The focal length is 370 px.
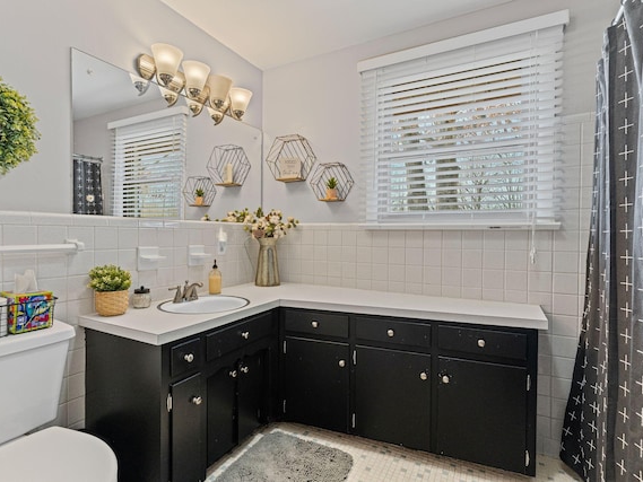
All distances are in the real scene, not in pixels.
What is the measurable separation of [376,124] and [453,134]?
1.70 ft

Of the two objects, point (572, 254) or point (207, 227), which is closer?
point (572, 254)

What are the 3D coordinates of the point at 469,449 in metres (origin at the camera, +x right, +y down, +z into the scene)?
(0.72, 1.02, 1.81)

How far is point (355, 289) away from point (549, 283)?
45.2 inches

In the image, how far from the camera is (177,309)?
1.97 meters

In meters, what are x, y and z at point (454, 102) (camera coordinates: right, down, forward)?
(0.82, -0.86, 2.28)

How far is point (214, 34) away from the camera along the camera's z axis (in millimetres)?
2489

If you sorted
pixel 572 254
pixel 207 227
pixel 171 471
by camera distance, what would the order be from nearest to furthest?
pixel 171 471 < pixel 572 254 < pixel 207 227

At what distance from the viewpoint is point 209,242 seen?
7.86 ft

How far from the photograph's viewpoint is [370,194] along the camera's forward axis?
2554 mm

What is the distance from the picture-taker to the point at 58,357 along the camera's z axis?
1.40 metres

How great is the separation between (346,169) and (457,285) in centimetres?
110

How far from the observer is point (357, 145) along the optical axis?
2.63 meters

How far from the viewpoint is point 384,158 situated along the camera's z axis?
251 cm

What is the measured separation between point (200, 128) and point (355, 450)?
217 centimetres

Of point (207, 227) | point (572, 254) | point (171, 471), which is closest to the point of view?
point (171, 471)

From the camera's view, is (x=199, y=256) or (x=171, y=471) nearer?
(x=171, y=471)

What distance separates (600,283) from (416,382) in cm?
95

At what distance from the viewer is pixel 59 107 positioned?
5.44 ft

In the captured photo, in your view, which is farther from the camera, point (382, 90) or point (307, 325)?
point (382, 90)

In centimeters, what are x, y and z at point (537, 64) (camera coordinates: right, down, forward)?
(121, -99, 209)

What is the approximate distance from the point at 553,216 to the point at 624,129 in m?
0.67

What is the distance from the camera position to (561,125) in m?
2.05
